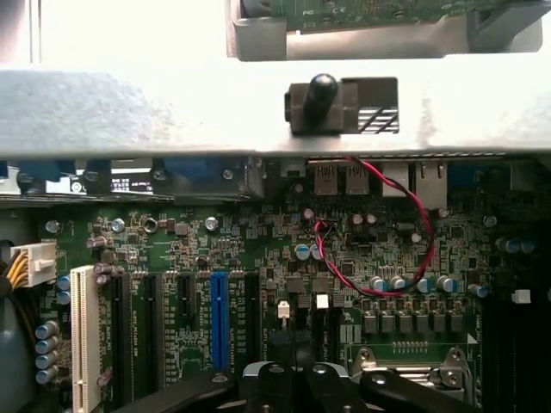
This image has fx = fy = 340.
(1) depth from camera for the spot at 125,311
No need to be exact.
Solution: Approximately 21 cm
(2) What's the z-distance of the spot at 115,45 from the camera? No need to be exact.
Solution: Approximately 22 cm
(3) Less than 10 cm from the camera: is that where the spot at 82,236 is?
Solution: No
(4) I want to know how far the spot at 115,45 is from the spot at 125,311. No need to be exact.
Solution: Approximately 17 cm
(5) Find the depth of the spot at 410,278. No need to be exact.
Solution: Approximately 21 cm
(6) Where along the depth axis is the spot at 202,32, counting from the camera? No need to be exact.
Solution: Approximately 22 cm
